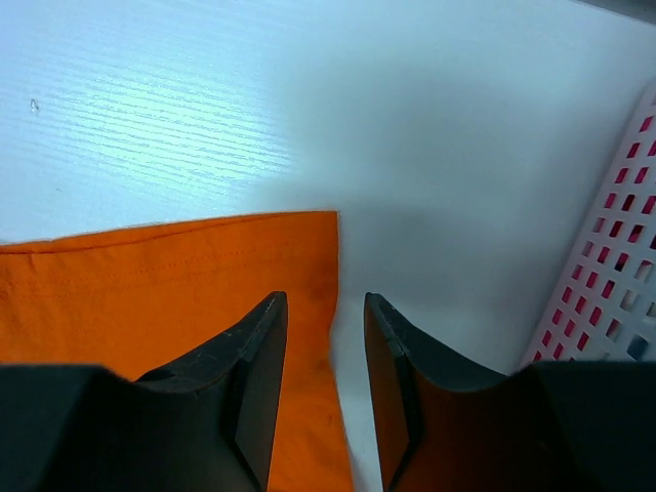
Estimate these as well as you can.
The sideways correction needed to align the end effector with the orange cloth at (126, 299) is 8.8 cm left.
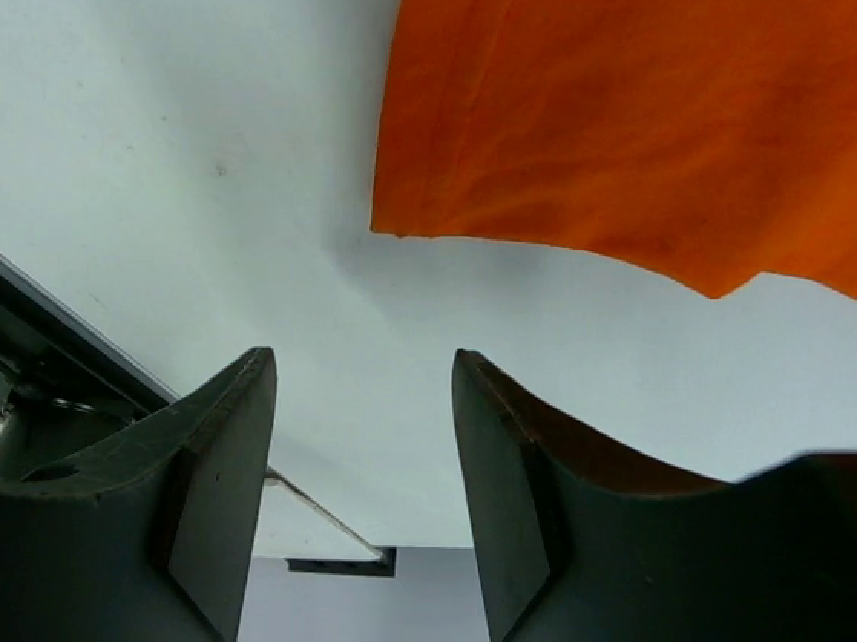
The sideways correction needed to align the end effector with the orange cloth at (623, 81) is 5.1 cm right.
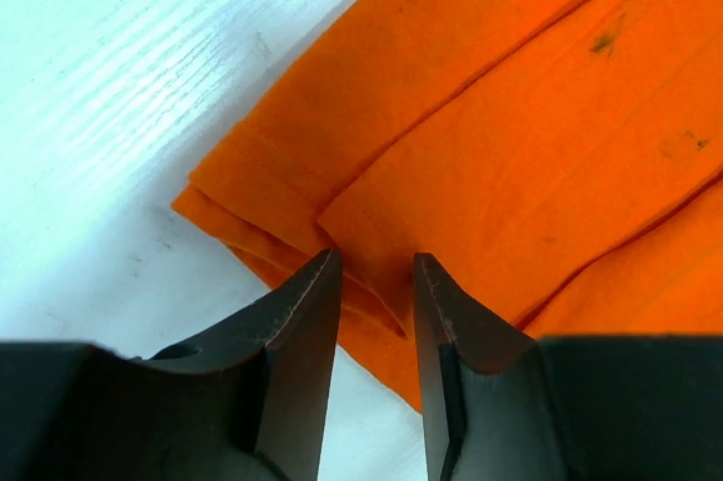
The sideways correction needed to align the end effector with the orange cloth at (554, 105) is 5.8 cm right.
